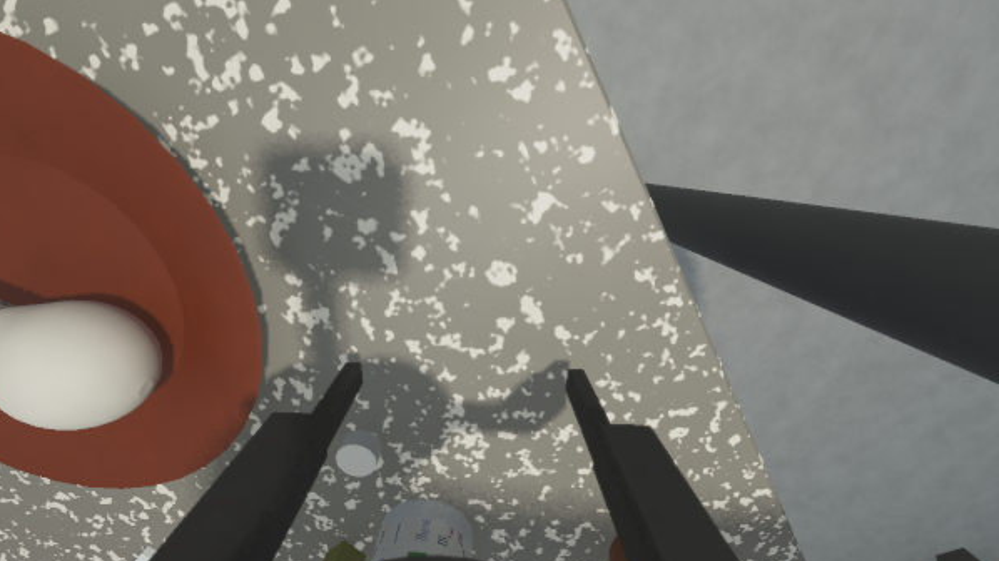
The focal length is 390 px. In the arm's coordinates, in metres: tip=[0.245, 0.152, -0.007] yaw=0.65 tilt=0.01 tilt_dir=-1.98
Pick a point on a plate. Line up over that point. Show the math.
Plate: at (81, 231)
Going straight down, the gripper lands at: (465, 360)
Error right in the picture ~ -0.178 m
Error up in the picture ~ 0.063 m
Picture right, in the arm's axes = (cos(yaw), sin(yaw)) = (cos(0.65), sin(0.65)) = (0.796, 0.605)
Picture up, in the arm's axes = (-sin(yaw), cos(yaw)) = (-0.605, 0.796)
Move = error right * picture right + error up * picture up = -0.178 * (0.796, 0.605) + 0.063 * (-0.605, 0.796) = (-0.180, -0.058) m
New position = tip + move = (0.245, 0.152) + (-0.180, -0.058) = (0.065, 0.094) m
Length of the move = sqrt((-0.180)**2 + (-0.058)**2) = 0.189 m
Lined up to begin with (within 0.02 m)? 0.189 >= 0.02, so no
